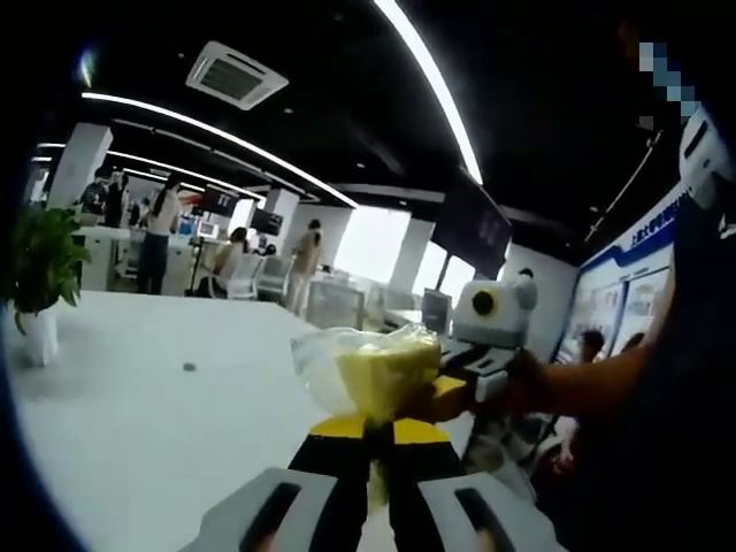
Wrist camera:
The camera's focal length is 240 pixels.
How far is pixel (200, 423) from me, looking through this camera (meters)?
About 0.303 meters.

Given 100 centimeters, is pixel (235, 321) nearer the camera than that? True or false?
True.

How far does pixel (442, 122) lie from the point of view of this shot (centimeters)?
Its depth is about 198.8 centimeters.

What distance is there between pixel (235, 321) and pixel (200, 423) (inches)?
Close to 22.2 inches.

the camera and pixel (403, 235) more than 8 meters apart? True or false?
False.

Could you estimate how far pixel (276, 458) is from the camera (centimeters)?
Roughly 32.1 centimeters from the viewpoint.

